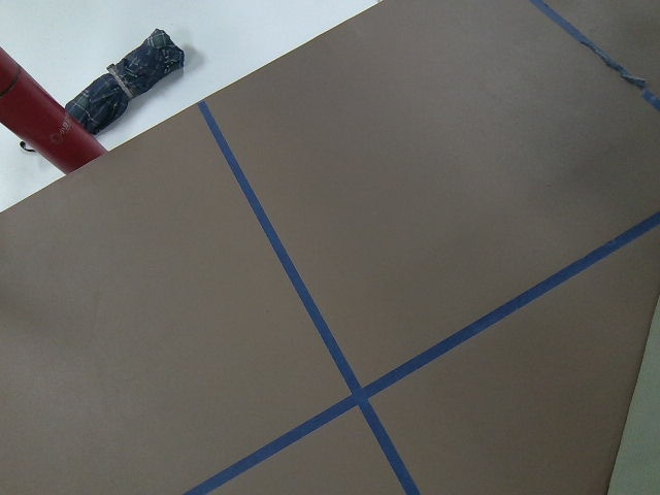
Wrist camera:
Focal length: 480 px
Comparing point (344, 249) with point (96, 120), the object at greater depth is point (96, 120).
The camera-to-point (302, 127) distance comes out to 54.8 centimeters.
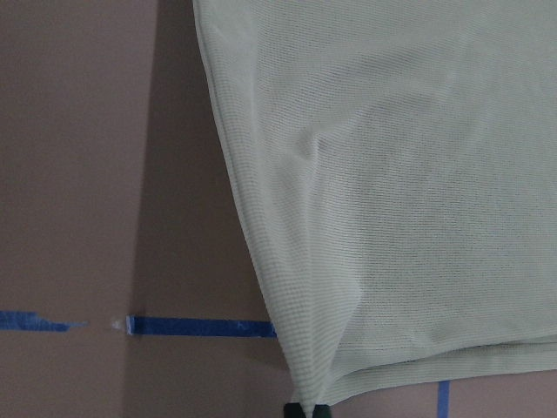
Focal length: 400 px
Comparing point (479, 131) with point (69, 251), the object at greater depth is point (479, 131).
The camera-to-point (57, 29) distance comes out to 22.9 centimeters.
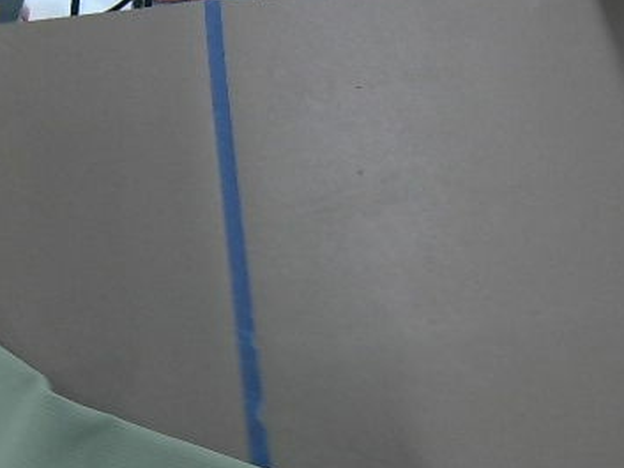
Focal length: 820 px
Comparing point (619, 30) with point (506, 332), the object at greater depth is point (619, 30).
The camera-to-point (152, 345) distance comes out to 43.6 centimeters.
